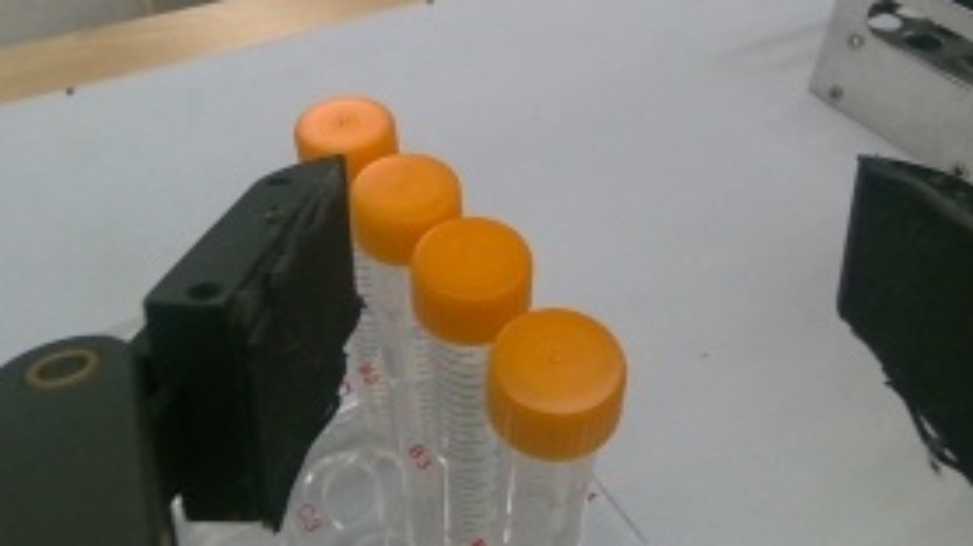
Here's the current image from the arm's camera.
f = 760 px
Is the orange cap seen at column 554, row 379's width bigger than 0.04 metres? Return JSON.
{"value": false}
